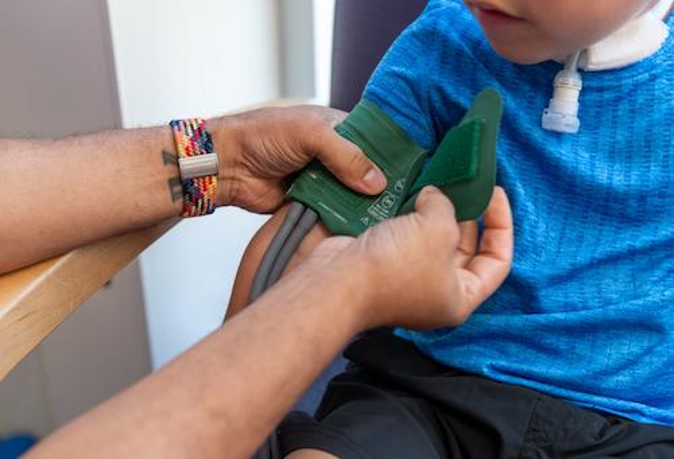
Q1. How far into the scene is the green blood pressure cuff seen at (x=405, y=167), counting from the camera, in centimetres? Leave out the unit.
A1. 67.6

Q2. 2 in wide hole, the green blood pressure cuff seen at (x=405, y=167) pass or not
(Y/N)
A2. N

